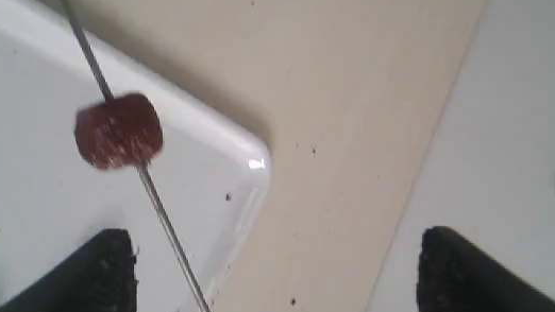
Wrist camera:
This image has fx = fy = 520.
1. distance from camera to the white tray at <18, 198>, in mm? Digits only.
252
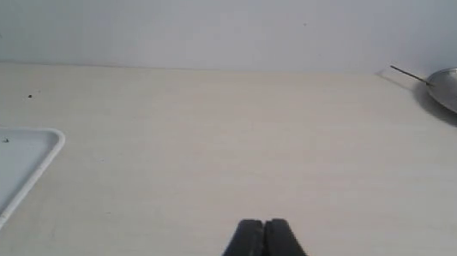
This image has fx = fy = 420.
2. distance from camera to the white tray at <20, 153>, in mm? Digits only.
449
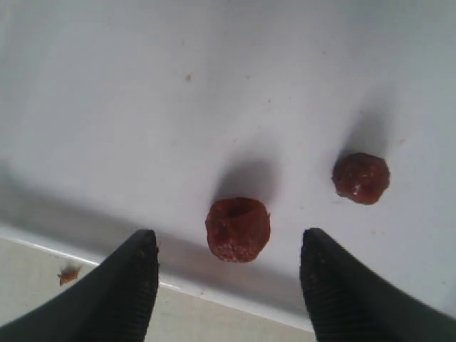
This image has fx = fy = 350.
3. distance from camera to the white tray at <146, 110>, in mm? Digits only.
155
